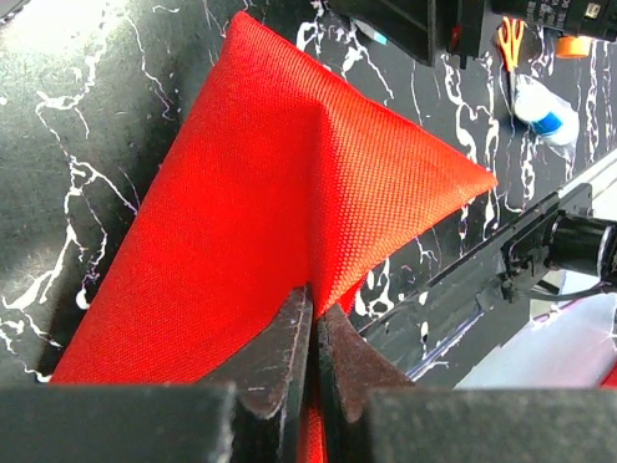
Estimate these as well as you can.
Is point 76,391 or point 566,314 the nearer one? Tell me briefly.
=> Between point 76,391 and point 566,314, the one more in the foreground is point 76,391.
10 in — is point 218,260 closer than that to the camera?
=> yes
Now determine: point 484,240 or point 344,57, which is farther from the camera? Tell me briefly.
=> Depth comparison of point 484,240 and point 344,57: the farther is point 484,240.
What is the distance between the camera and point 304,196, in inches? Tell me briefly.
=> From the lens, point 304,196 is about 6.0 in away.
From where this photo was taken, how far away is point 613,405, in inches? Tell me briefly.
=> Point 613,405 sits 1.3 in from the camera.
